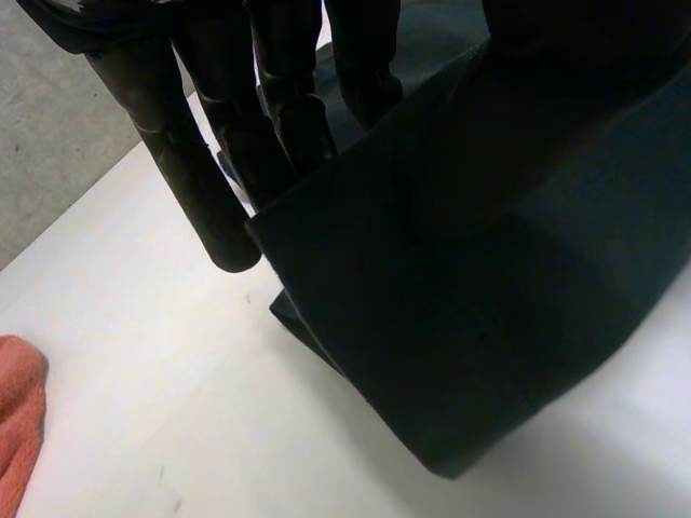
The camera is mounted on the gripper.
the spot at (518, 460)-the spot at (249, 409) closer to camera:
The spot at (518, 460)
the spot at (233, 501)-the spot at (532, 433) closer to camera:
The spot at (532, 433)
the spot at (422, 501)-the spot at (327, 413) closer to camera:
The spot at (422, 501)
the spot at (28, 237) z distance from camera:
632mm
